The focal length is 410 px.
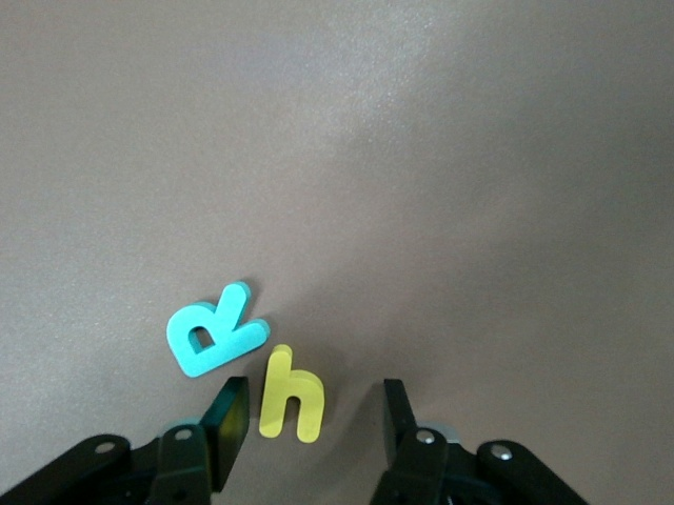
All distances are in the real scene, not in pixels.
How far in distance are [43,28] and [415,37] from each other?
13.4 centimetres

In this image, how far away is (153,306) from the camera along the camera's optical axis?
0.153m

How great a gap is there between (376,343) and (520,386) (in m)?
0.061

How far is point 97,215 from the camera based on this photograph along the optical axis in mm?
150

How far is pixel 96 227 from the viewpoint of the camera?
5.90 inches

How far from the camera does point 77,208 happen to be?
0.489 ft

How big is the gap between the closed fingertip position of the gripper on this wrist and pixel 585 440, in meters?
0.111

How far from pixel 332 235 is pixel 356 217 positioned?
0.45 inches

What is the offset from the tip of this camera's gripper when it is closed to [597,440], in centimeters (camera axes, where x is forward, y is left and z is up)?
(0.1, -11.5, -1.3)

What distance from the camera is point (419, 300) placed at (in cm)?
15.7

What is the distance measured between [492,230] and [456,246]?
15mm

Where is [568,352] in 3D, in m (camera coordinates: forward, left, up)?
(0.162, -0.091, -0.038)

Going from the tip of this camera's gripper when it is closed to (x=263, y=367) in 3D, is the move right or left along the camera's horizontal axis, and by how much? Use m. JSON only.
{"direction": "left", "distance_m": 0.019}

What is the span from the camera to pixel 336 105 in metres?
0.151

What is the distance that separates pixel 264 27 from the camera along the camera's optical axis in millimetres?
148

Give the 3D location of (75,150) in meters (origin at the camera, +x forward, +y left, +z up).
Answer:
(0.148, 0.097, 0.039)

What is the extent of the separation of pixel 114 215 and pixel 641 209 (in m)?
0.203

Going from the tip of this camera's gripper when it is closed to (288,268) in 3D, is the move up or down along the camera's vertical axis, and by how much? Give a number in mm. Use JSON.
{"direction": "up", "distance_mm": 58}

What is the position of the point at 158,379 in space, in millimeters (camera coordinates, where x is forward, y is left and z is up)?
(155, 69, -47)

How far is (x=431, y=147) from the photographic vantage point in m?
0.154

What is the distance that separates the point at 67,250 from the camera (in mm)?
150

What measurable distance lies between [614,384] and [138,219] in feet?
0.648
